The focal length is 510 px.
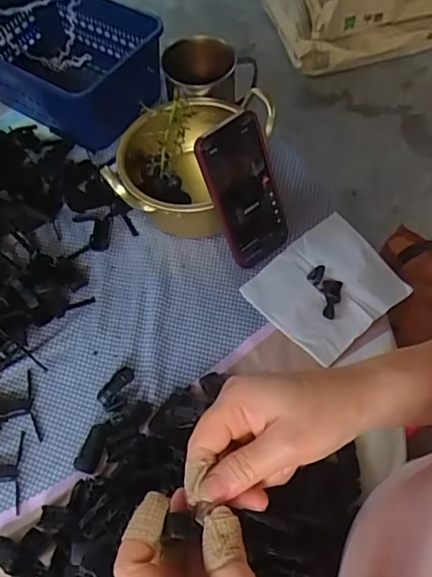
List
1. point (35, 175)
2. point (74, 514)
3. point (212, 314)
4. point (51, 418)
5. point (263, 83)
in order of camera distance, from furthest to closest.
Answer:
1. point (263, 83)
2. point (35, 175)
3. point (212, 314)
4. point (51, 418)
5. point (74, 514)

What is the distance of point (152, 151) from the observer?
0.666 meters

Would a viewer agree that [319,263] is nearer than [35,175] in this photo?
Yes

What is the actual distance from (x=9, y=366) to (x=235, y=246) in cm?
28.9

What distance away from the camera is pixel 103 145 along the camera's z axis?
2.419ft

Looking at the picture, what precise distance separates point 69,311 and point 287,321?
0.255 meters

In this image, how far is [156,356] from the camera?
0.569m

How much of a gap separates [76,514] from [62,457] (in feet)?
0.260

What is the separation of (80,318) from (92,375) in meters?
0.077

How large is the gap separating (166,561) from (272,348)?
0.329 metres

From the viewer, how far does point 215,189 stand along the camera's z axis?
1.856ft

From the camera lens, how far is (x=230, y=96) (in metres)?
0.733

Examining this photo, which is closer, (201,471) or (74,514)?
(201,471)

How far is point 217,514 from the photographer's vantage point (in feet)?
0.807

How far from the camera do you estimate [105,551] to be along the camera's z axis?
39.0 centimetres

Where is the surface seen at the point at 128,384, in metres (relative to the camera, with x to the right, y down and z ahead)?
(-0.094, 0.105, 0.542)

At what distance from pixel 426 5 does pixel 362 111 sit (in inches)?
18.44

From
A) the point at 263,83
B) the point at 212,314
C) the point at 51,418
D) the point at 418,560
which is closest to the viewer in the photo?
the point at 418,560

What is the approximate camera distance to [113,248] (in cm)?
64.8

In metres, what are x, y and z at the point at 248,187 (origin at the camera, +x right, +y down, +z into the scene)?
(0.036, -0.108, 0.582)

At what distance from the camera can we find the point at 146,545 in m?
0.234

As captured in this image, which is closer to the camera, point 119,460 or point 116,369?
point 119,460

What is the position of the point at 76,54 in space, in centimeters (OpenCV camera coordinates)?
(-21.9, -36.2, 86.2)
